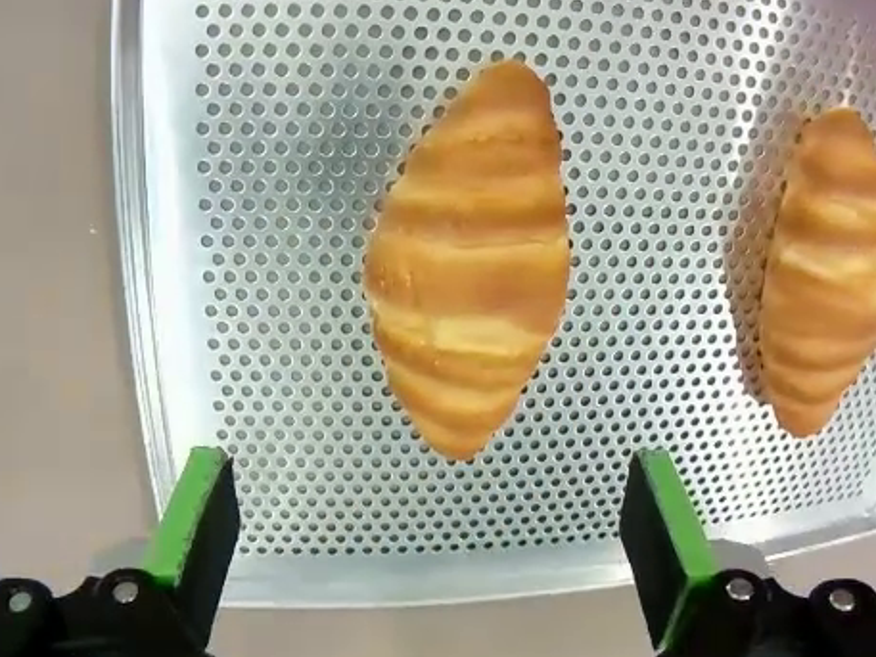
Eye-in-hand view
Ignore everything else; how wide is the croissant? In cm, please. 7.0 centimeters
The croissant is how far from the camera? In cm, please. Approximately 21.6 centimeters.
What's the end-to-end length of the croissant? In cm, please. Around 11.8 centimeters, longest side.
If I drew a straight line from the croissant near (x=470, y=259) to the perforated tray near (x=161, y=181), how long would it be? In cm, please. About 11.7 centimeters apart.
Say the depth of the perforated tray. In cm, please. Looks like 24.1 centimeters.
